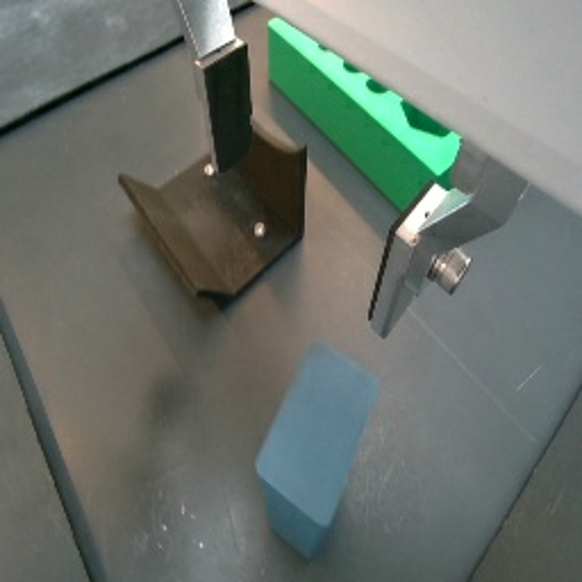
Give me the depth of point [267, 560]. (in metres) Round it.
Around 0.21 m.
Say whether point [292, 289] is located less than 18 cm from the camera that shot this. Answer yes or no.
no
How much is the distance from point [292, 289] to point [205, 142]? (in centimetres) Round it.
About 17 cm apart.
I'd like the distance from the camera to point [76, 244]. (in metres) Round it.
The depth is 0.31 m.
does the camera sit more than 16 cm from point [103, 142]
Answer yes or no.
yes
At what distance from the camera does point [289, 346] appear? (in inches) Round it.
I'd say 11 in.
